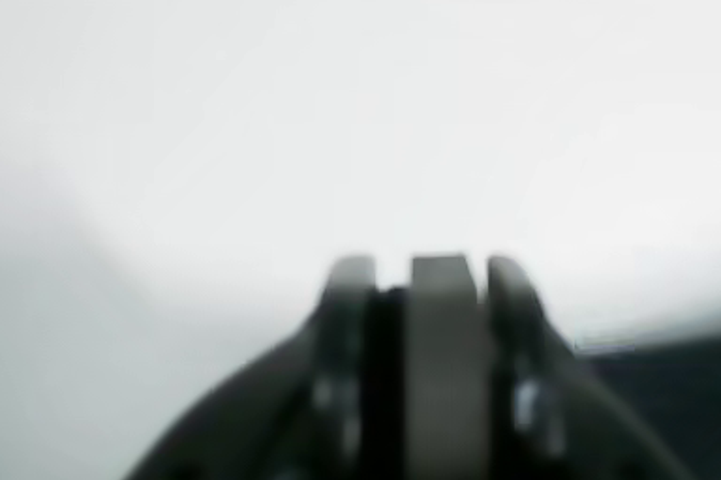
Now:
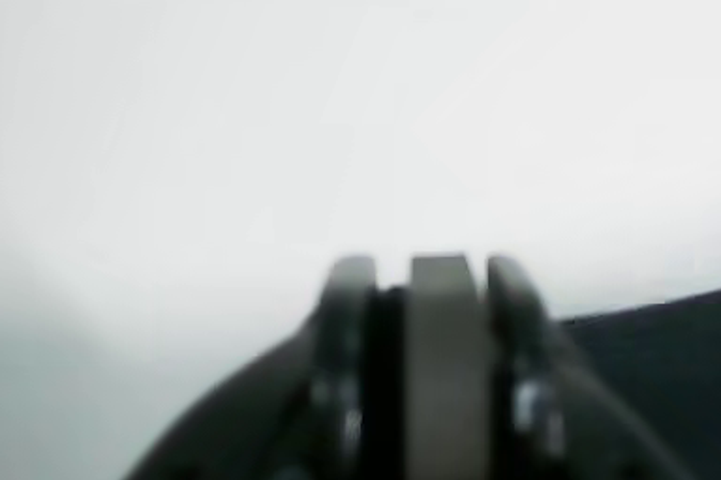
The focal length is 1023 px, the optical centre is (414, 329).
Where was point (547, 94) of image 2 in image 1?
[573, 274]
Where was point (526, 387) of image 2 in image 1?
on the gripper
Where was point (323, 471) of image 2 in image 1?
on the gripper
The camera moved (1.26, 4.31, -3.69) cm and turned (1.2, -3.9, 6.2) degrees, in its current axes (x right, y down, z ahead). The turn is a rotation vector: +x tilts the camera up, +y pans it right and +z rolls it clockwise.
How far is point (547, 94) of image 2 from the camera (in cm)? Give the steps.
Match in image 1: (573, 274)
Lens distortion: small
Without the rotation = (573, 274) rotated by (-1.2, 3.9, -6.2) degrees = (639, 274)
Parallax in y = 274 - 94 = 180 px
Pixels from centre = 274 - 329 = -55 px
Depth = (focal length × move down - pixels from centre × move ahead) / parallax = (1023 × 4.31 - (-55) × (-3.69)) / 180 = (4409.13 - 202.95) / 180 = 4206.18 / 180 = 23.4 cm
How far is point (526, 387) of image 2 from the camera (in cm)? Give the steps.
Match in image 1: it moves with the camera, so can't triangulate
Estimated depth ≈ 9.7 cm
